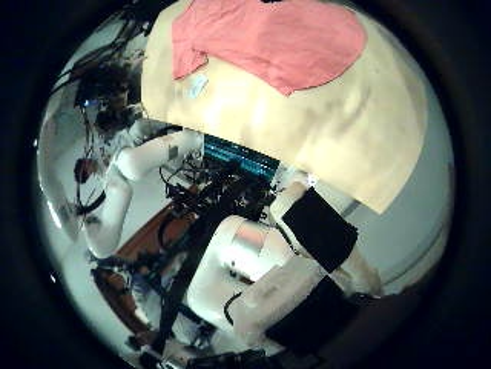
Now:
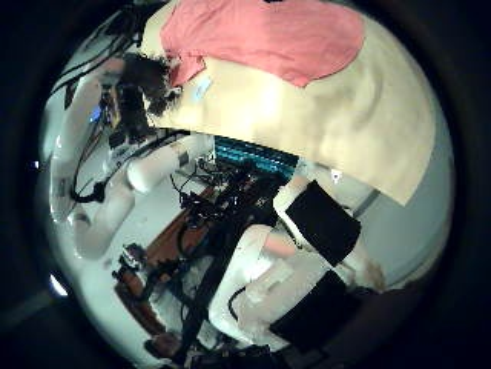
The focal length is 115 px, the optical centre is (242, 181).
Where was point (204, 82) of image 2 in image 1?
[202, 80]
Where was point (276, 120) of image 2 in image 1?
[262, 125]
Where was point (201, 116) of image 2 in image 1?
[195, 113]
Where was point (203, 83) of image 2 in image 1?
[200, 81]
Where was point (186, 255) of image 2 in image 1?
[166, 249]
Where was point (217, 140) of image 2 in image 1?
[206, 139]
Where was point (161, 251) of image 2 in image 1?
[142, 245]
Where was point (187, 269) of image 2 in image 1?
[167, 263]
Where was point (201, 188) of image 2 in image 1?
[187, 183]
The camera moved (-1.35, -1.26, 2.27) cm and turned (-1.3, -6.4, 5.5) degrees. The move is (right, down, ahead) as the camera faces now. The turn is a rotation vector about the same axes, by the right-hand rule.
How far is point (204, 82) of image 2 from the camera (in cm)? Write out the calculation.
Same point in image 1: (202, 80)
Lens distortion: too large to triangulate
Depth by eye ≈ 27.1 cm
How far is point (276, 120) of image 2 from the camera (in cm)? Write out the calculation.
Same point in image 1: (262, 125)
Lens distortion: too large to triangulate
Depth by eye ≈ 25.8 cm
